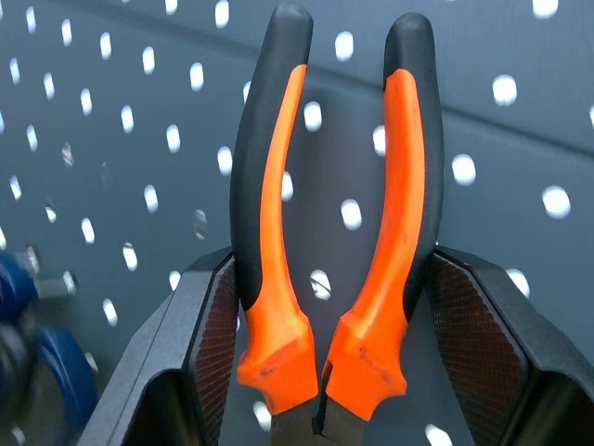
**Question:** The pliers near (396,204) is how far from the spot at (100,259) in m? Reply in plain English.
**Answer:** Estimated: 0.115 meters.

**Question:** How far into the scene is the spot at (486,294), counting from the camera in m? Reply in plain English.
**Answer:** About 0.072 meters.

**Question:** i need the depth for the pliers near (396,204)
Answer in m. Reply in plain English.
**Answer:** 0.087 meters, roughly.

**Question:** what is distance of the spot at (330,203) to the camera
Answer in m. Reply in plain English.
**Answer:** Depth: 0.113 meters.

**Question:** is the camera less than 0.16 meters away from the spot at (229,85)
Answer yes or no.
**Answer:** Yes

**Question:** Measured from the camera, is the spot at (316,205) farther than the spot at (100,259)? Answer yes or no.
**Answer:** No

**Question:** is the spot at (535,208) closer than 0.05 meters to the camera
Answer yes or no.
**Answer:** No

